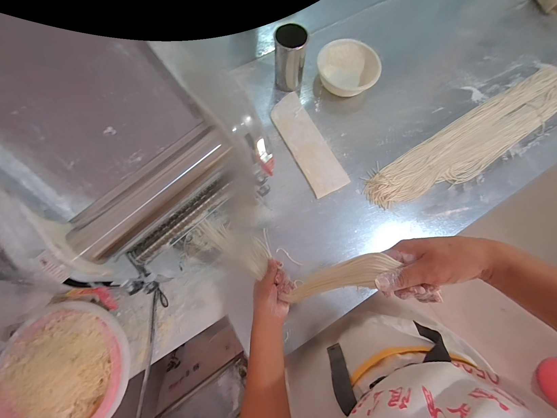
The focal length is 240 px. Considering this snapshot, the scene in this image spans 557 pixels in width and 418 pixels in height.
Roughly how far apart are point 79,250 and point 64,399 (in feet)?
1.268

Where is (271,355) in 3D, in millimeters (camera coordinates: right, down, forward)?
(-12, 265, 433)

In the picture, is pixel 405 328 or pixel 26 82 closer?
pixel 26 82

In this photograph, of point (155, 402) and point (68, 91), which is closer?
point (68, 91)

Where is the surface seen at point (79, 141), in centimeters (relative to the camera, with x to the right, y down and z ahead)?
(-27.0, -9.2, 32.6)

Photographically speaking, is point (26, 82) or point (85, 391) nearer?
point (26, 82)

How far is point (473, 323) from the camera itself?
4.957 ft

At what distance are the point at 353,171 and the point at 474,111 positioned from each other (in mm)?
455

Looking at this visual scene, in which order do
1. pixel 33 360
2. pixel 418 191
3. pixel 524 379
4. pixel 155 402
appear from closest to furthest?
pixel 33 360, pixel 418 191, pixel 155 402, pixel 524 379

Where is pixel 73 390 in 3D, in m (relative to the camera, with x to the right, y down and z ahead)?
(-0.397, 0.351, 0.464)

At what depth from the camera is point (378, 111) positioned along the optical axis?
0.785 meters

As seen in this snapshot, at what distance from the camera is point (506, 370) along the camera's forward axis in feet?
4.708

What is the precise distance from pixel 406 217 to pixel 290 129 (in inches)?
16.80

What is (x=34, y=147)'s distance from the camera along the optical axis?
1.020 feet

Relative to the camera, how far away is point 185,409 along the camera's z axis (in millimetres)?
780

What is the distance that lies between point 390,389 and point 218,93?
43.9 cm

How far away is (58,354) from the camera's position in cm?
46.9

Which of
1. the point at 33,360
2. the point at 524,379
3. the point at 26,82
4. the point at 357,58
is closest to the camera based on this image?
the point at 26,82

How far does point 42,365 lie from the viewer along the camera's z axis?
453 mm

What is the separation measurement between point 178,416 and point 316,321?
0.577 metres

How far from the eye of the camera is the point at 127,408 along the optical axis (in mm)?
677

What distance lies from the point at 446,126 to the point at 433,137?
0.204 ft

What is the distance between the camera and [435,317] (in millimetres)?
1659
